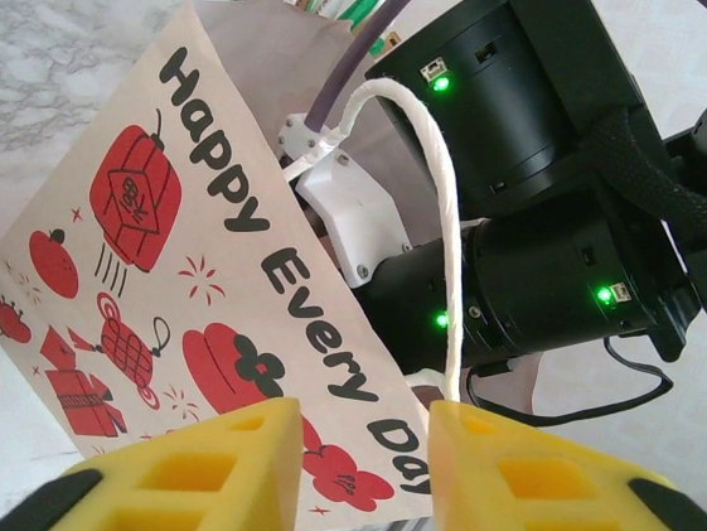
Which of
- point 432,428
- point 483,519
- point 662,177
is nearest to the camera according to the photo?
point 483,519

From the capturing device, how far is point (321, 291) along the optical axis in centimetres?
16.4

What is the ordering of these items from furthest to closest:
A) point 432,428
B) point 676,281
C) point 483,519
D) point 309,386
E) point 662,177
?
point 309,386 → point 676,281 → point 662,177 → point 432,428 → point 483,519

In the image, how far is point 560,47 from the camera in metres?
0.13

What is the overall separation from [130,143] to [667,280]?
0.18 m

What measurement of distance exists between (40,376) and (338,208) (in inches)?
8.60

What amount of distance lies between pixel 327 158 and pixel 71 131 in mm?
298

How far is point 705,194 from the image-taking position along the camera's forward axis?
142mm

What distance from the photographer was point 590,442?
60.3 centimetres

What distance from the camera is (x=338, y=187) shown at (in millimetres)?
225

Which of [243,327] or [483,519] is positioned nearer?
[483,519]

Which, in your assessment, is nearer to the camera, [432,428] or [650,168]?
[432,428]

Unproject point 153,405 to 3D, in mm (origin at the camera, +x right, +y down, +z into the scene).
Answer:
(-98, 68, 241)

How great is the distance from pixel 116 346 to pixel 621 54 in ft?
1.74

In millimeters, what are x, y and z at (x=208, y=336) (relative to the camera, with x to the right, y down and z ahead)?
(-58, 28, 199)

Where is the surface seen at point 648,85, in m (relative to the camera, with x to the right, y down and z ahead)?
(0.298, -0.182, 0.490)

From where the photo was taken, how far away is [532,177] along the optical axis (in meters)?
0.15

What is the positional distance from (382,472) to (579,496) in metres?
0.13

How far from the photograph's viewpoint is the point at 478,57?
0.14 meters

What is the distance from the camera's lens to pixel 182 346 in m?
0.21

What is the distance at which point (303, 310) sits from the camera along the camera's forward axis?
0.17 m

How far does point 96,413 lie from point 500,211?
0.25 metres

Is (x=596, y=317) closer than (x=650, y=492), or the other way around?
(x=650, y=492)
